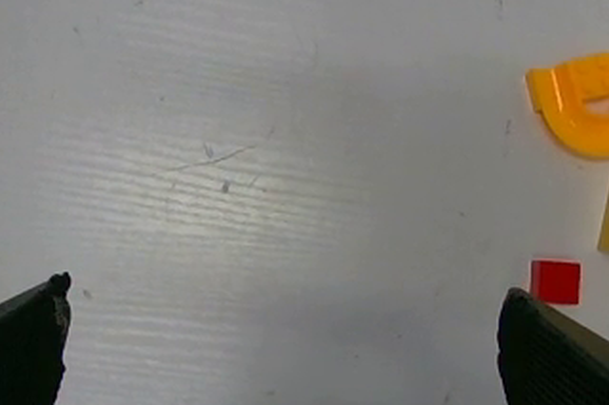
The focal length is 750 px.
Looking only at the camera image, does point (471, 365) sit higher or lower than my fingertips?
Point (471, 365) is lower in the camera image.
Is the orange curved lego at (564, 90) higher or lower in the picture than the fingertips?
The orange curved lego at (564, 90) is higher in the picture.
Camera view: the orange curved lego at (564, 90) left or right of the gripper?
The orange curved lego at (564, 90)? right.
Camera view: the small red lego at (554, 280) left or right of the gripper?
The small red lego at (554, 280)? right.
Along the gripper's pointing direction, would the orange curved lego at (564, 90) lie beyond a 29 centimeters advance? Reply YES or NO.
NO
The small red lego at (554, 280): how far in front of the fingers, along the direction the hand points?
The small red lego at (554, 280): 7.9 centimeters.
